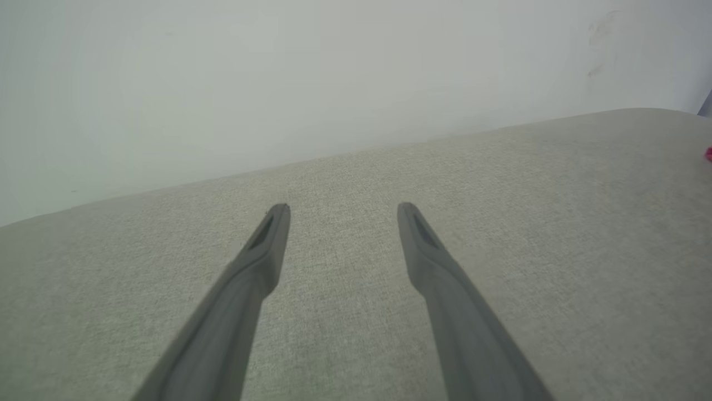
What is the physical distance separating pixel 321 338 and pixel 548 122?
0.441 meters

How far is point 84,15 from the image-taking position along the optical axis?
0.361 m

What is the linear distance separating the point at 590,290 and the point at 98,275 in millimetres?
343

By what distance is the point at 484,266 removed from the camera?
0.587 feet

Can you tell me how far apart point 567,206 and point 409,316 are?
16.9cm

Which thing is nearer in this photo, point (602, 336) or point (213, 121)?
point (602, 336)

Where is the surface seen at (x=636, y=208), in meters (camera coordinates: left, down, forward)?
(-0.229, 0.014, 0.213)

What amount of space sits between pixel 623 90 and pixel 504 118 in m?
0.348

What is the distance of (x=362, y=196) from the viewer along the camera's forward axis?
10.21 inches

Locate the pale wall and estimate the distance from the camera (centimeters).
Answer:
(334, 72), 48.1 centimeters

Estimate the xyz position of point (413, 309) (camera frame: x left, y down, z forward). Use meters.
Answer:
(-0.033, 0.069, 0.158)

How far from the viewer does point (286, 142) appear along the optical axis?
20.82 inches

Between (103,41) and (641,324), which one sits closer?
(641,324)

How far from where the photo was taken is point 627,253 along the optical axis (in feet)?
0.582

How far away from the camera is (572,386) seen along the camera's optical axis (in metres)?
0.120

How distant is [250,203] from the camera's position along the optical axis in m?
0.272

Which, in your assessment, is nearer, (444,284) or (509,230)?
(444,284)

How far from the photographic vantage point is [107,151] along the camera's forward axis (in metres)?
0.466
